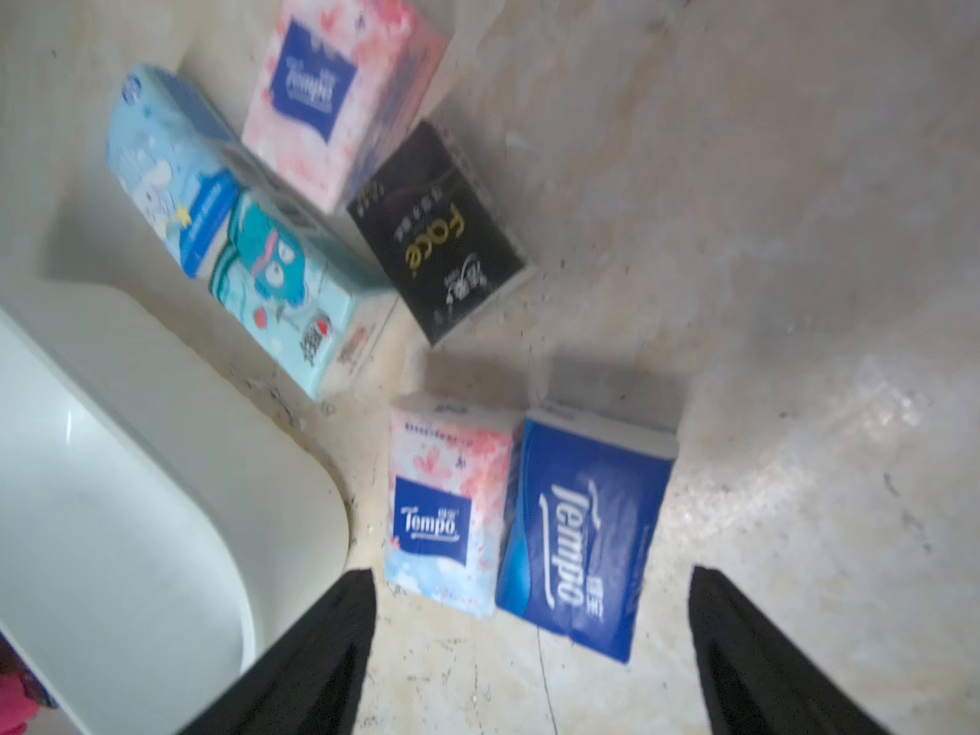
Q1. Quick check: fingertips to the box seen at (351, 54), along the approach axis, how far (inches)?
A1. 4.4

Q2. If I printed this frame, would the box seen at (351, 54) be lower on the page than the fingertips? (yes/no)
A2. no

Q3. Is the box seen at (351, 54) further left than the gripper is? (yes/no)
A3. yes

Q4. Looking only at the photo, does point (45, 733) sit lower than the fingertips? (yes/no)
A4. yes

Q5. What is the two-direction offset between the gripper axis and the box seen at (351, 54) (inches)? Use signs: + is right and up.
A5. -2.3, 4.5

